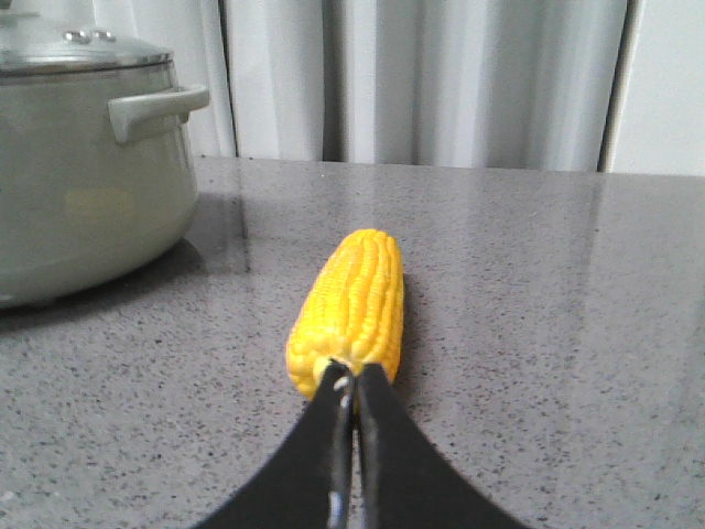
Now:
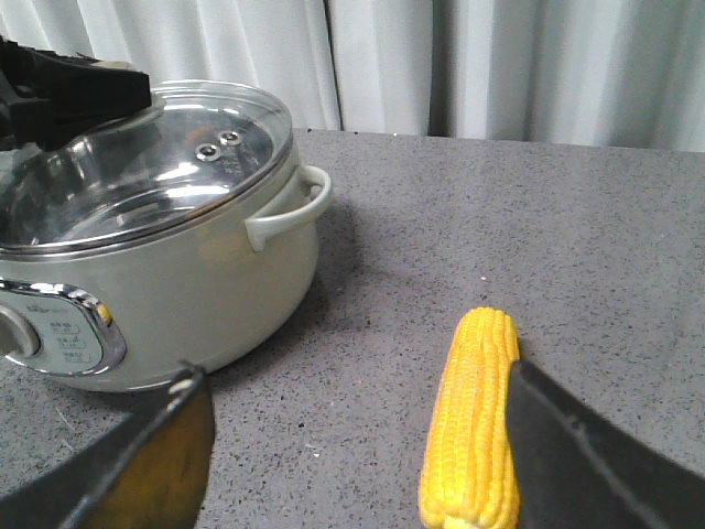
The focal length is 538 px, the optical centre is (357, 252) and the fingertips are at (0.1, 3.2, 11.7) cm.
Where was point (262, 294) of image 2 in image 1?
[125, 204]
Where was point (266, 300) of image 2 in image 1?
[129, 212]
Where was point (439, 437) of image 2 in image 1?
[312, 297]
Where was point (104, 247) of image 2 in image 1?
out of view
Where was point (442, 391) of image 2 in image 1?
[319, 275]
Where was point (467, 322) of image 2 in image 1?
[349, 236]
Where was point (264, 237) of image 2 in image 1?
[128, 121]
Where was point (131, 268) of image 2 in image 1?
out of view
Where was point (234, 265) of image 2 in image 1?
[91, 151]
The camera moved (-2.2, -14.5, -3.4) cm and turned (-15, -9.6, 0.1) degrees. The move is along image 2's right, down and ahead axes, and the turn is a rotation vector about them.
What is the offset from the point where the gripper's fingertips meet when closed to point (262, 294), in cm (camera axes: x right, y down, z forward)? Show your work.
Same point in image 1: (125, 204)
Lens distortion: small
With the camera's turn undone = (125, 204) rotated by (15, 9.6, -0.1) degrees = (216, 62)
Disparity in y = 62 − 294 = -232 px
Pixels from centre = 62 − 252 = -190 px
Depth = (focal length × move down − pixels from centre × move ahead) ÷ disparity = (538 × (-14.5) − (-190) × (-3.4)) ÷ (-232) = (-7801 − 646) ÷ (-232) = -8447 ÷ (-232) = 36.4 cm
Right of the camera = (x − centre x) × depth ÷ focal length = (262 − 357) × 36.4 ÷ 538 = -6.4 cm
Down from the camera = (y − centre y) × depth ÷ focal length = (294 − 252) × 36.4 ÷ 538 = 2.8 cm
Offset = (right, down, depth) − fingertips = (-6.4, 2.8, 36.4) − (0.1, 3.2, 11.7) = (-6.5, -0.4, 24.7) cm
Would closing now pinch that exact spot? no
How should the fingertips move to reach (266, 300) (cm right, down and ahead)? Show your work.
Same point in image 1: (129, 212)
Lens distortion: small
With the camera's turn undone = (129, 212) rotated by (15, 9.6, -0.1) degrees = (220, 71)
Disparity in y = 71 − 300 = -229 px
Pixels from centre = 71 − 252 = -181 px
Depth = (focal length × move down − pixels from centre × move ahead) ÷ disparity = (538 × (-14.5) − (-181) × (-3.4)) ÷ (-229) = (-7801 − 615.4) ÷ (-229) = -8416.4 ÷ (-229) = 36.8 cm
Right of the camera = (x − centre x) × depth ÷ focal length = (266 − 357) × 36.8 ÷ 538 = -6.2 cm
Down from the camera = (y − centre y) × depth ÷ focal length = (300 − 252) × 36.8 ÷ 538 = 3.3 cm
Offset = (right, down, depth) − fingertips = (-6.2, 3.3, 36.8) − (0.1, 3.2, 11.7) = (-6.3, 0.1, 25.1) cm
Would closing now pinch that exact spot? no
